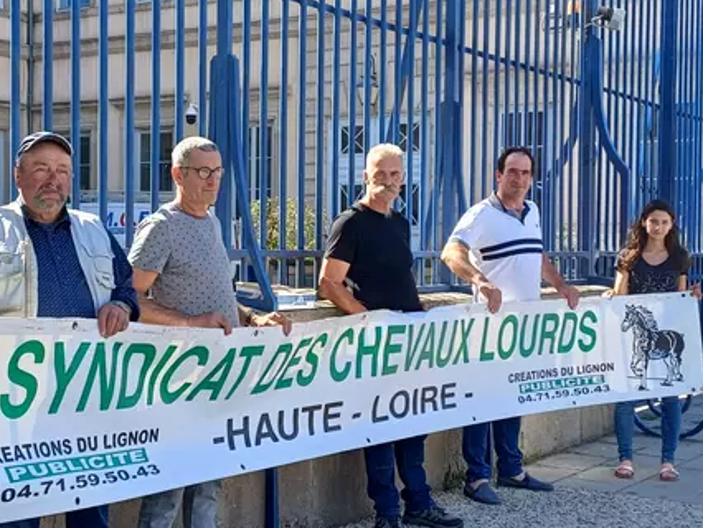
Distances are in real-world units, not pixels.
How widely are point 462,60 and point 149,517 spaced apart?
3.69m

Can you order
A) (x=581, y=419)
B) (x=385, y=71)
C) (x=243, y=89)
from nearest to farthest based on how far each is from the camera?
(x=243, y=89)
(x=385, y=71)
(x=581, y=419)

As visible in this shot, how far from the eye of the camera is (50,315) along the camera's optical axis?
396cm

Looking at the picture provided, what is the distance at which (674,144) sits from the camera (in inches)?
393

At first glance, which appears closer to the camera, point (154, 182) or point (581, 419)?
point (154, 182)

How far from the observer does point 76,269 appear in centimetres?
404

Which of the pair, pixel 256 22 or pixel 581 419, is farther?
pixel 581 419

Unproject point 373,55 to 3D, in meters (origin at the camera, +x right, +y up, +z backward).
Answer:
(0.12, 1.15, -6.53)

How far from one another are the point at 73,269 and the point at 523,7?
4.68 meters

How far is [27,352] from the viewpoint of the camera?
12.7ft

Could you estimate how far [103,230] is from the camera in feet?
13.4

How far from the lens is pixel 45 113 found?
14.6ft

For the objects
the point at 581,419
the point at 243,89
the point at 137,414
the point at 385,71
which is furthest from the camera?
the point at 581,419

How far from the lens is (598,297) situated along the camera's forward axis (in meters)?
7.07

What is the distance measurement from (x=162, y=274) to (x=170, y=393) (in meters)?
0.47

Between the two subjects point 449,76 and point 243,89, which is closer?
point 243,89

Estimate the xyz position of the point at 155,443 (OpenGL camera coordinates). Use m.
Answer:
(-0.74, -0.67, -4.39)

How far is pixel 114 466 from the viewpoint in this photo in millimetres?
4165

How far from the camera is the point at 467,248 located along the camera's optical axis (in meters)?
6.56

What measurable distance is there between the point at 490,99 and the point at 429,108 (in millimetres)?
820

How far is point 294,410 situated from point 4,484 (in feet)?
5.32

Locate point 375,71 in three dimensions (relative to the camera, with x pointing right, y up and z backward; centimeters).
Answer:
(13, 107, -661)

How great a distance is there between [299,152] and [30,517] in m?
2.62
